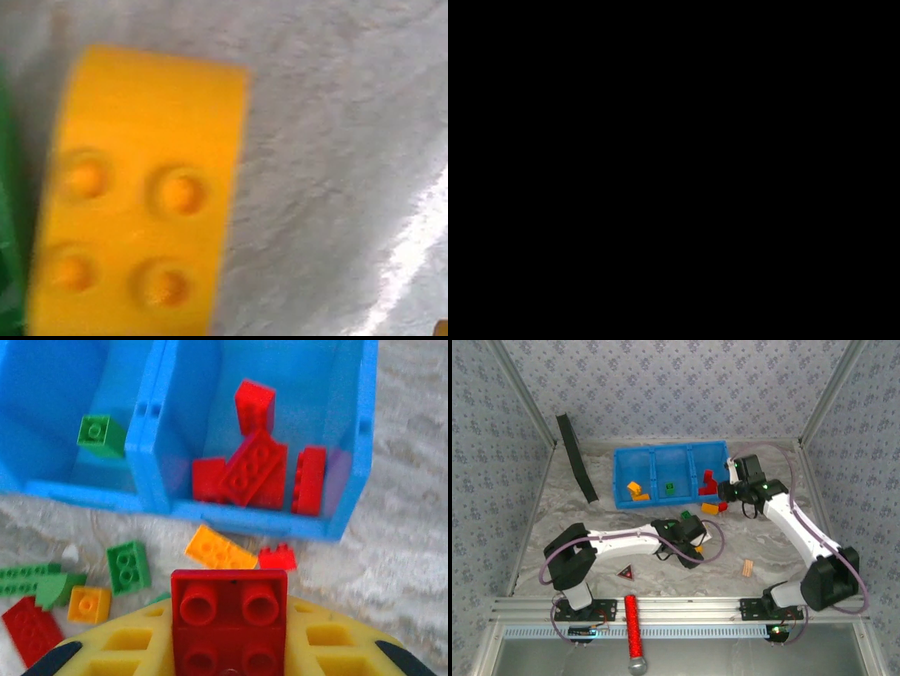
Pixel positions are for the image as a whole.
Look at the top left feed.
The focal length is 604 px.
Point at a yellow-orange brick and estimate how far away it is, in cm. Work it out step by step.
Location: (137, 207)
Opposite edges: (43, 194), (227, 225)
Apparent size = √((227 - 43)² + (225 - 194)²) = 187 px
True size ≈ 3.2 cm
Distance from the camera = focal length × true size / apparent size = 604 × 3.2 / 187 = 10.3 cm
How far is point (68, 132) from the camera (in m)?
0.102
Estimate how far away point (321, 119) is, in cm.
14.0
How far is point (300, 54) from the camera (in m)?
0.139
